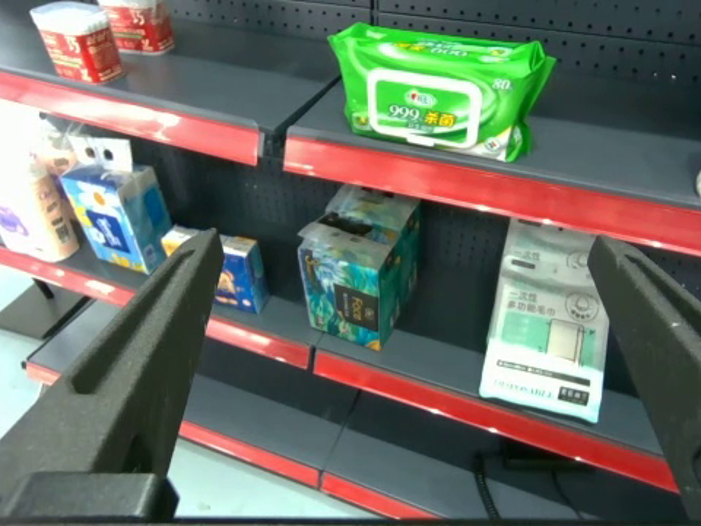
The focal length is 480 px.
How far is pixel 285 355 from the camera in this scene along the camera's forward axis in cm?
80.8

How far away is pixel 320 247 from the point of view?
2.268ft

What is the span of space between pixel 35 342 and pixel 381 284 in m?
1.17

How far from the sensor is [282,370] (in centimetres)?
115.8

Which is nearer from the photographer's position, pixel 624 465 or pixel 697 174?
pixel 697 174

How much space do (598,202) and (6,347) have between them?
1.54m

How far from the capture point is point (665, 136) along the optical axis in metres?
0.52

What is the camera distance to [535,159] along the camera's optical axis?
483mm

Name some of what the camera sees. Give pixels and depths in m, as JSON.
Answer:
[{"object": "white packet", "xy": [548, 329], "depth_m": 0.716}, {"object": "teal box", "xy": [361, 263], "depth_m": 0.674}]

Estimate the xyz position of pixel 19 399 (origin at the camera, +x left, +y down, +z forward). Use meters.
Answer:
(0.843, 0.349, 1.258)

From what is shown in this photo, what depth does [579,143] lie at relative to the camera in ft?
1.68

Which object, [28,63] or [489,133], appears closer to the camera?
[489,133]

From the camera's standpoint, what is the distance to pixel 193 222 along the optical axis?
3.327 ft

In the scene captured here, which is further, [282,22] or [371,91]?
[282,22]

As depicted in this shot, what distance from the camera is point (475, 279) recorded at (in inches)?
34.82

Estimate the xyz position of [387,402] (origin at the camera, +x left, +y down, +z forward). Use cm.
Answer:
(-8.6, 31.9, 109.3)

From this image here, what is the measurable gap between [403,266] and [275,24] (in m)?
0.43

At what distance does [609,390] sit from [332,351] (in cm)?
44.6
